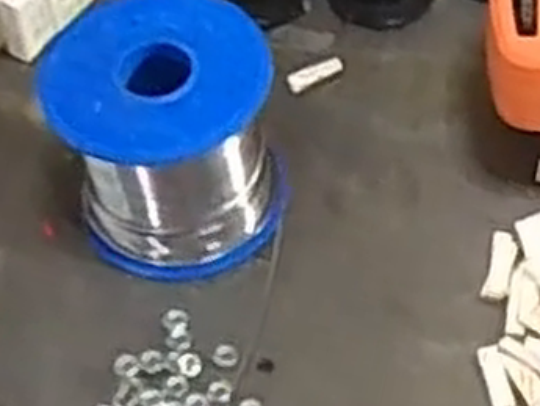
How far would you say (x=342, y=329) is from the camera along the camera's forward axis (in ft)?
1.177

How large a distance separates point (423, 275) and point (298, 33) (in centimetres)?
10.9

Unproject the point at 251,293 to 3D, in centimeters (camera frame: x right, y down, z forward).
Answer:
(-0.5, 2.7, 37.0)

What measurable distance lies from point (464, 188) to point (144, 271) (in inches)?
4.05

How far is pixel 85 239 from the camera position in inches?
15.26

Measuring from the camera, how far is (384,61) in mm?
421

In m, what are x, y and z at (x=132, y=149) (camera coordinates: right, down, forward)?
(-0.037, -0.014, 0.338)

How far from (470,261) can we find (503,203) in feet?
0.082

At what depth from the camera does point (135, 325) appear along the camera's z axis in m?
0.365

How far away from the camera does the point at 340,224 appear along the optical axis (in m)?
0.382

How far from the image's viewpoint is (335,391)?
0.347 metres

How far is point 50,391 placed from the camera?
354 millimetres

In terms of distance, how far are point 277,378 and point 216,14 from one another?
10.7cm

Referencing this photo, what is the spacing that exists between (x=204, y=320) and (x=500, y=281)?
0.089m

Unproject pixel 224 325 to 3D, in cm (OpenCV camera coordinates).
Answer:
(-1.3, 3.6, 36.4)

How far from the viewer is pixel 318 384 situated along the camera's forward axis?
34.8cm

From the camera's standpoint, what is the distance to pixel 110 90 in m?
0.345
